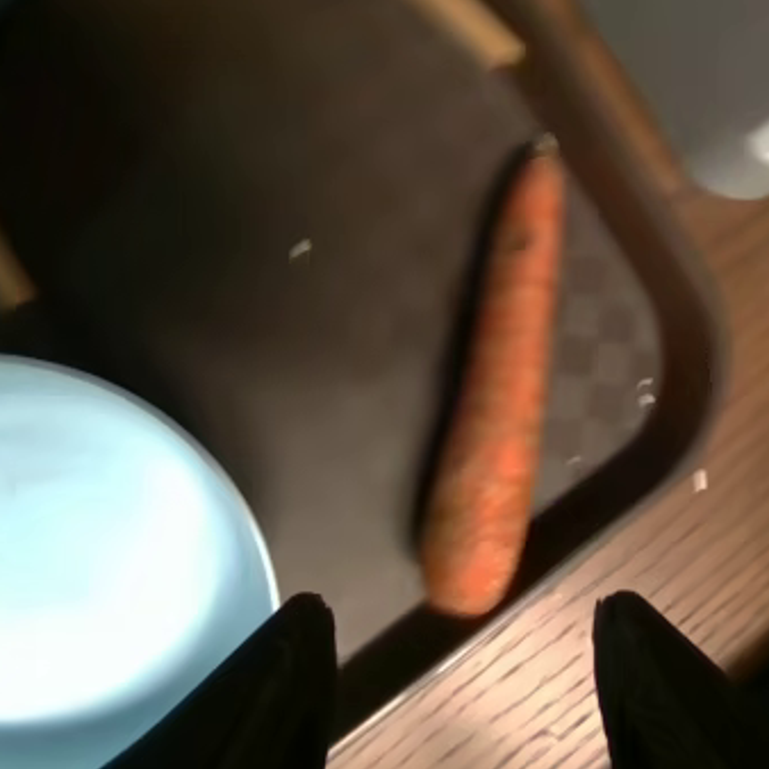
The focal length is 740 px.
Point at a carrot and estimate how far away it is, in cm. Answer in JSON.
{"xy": [476, 528], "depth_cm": 19.0}
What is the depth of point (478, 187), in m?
0.214
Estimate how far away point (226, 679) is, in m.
0.071
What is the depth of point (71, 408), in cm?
18.0
